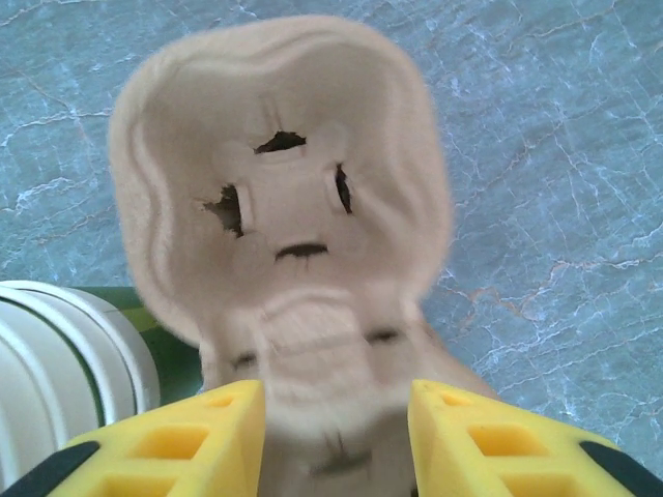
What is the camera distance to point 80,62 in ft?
0.82

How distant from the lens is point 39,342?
0.346ft

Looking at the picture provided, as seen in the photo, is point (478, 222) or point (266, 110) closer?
point (266, 110)

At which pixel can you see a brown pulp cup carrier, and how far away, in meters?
(285, 192), 0.181 meters

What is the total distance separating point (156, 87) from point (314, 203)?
0.07 m

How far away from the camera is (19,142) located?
0.829ft

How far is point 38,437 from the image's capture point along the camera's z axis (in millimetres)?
91

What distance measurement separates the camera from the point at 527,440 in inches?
2.67

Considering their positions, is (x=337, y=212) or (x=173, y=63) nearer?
(x=173, y=63)

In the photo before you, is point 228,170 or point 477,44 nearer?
point 228,170

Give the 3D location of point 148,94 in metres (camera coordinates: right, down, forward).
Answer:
(-0.068, -0.055, 0.147)

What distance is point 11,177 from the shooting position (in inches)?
9.97

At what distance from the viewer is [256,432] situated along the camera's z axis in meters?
0.08

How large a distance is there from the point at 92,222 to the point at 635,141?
321 millimetres

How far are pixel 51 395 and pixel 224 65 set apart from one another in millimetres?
118

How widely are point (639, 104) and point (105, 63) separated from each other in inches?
12.38

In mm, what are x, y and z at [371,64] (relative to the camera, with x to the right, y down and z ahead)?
(13, -67, 149)

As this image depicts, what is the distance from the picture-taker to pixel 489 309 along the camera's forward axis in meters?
0.23
